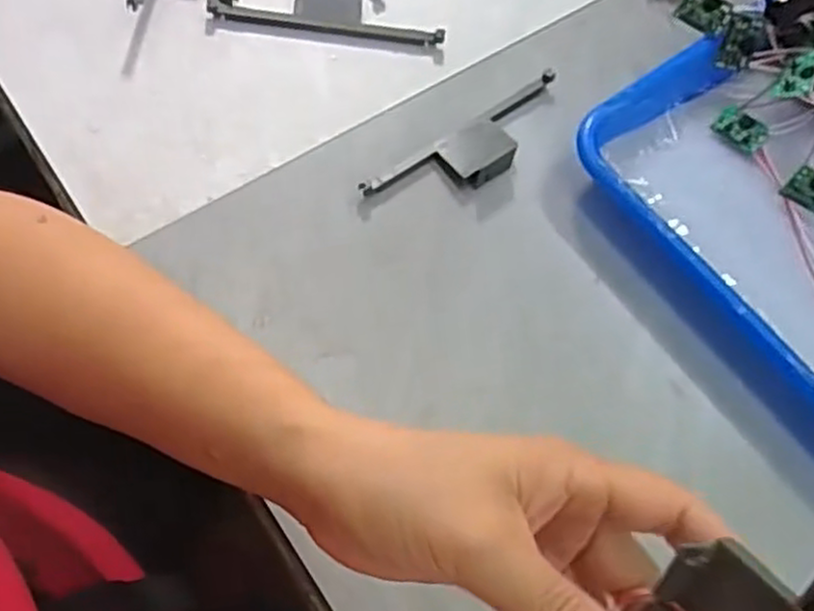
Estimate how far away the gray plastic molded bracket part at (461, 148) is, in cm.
41.3
